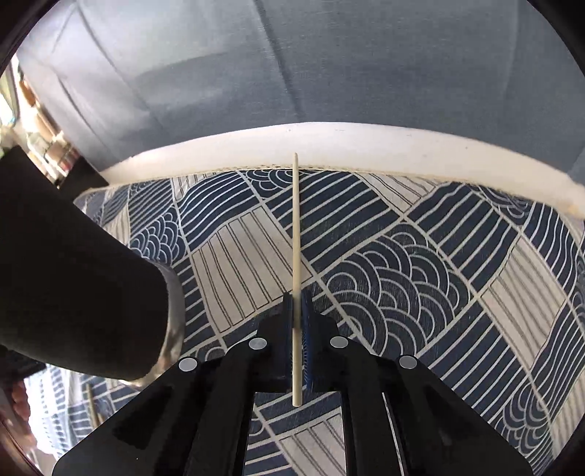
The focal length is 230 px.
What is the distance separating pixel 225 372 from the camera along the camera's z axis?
62 millimetres

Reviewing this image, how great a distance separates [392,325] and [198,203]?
7.26 inches

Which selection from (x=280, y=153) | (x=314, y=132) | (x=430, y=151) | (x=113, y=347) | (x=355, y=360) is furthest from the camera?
(x=280, y=153)

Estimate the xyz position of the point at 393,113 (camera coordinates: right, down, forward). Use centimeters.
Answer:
(9.1, -11.6, 16.2)

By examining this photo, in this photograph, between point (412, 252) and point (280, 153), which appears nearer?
point (412, 252)

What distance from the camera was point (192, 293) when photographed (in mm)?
152

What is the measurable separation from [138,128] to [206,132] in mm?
132

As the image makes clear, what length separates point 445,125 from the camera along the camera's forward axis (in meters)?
0.148

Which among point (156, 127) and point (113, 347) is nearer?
point (113, 347)

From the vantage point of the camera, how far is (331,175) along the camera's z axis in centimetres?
17.2

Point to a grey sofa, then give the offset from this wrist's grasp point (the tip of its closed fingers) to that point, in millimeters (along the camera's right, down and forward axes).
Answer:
(292, 73), offset (0, -183, 25)

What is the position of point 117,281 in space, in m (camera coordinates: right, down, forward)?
(-0.101, 0.022, 0.100)

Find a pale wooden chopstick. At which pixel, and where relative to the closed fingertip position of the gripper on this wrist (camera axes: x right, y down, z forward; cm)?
(295, 227), offset (0.1, -4.7, 2.4)

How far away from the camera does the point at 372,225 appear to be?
0.465 ft

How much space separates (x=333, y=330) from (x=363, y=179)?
118mm

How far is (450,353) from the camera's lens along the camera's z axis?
9.1 centimetres

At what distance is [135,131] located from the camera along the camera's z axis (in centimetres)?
25.9

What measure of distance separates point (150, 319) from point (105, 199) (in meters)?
0.310

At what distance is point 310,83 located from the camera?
0.160 meters
